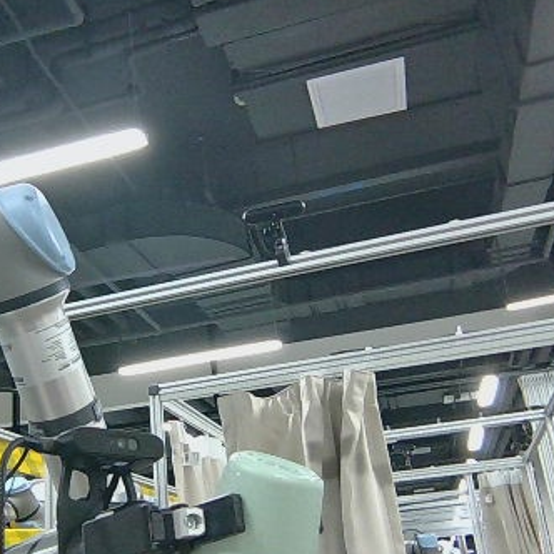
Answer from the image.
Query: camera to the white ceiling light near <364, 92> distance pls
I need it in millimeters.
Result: 4415 millimeters
